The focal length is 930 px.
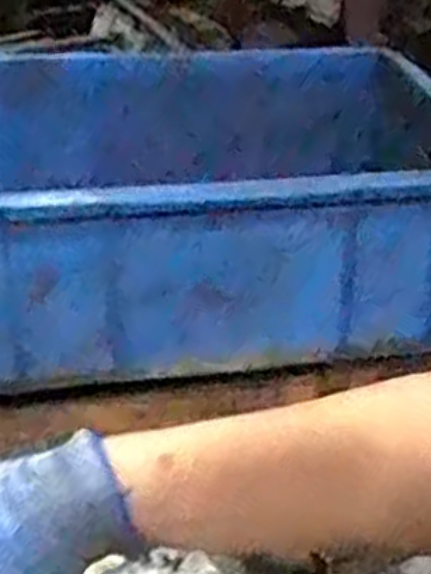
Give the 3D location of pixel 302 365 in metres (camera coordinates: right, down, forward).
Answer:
(0.063, 0.056, 0.662)

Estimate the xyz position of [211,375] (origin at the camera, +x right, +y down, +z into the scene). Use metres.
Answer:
(-0.003, 0.063, 0.656)

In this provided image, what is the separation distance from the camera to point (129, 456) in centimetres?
33.3

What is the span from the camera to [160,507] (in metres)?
0.33

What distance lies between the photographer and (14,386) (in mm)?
627

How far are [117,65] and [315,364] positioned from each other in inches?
13.24

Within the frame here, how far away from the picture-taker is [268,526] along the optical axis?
1.112 ft

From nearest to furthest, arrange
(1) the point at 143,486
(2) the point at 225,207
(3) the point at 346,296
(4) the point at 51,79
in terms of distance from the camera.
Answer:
(1) the point at 143,486
(2) the point at 225,207
(3) the point at 346,296
(4) the point at 51,79

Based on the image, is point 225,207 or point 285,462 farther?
point 225,207

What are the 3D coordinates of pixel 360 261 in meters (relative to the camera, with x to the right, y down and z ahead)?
(0.099, -0.017, 0.629)

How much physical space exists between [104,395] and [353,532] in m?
0.34

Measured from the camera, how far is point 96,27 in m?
1.37

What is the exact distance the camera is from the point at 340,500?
33.2 centimetres

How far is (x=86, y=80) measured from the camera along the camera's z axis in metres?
0.83

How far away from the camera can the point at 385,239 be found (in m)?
0.62

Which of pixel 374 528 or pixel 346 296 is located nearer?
pixel 374 528

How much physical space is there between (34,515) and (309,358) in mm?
359

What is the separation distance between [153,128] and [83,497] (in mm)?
572

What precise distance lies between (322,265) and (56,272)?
17.4 cm

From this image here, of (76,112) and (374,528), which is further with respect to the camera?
(76,112)

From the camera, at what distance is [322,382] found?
674mm

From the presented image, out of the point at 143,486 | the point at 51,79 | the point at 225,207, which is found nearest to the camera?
the point at 143,486

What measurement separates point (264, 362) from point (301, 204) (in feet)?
0.41
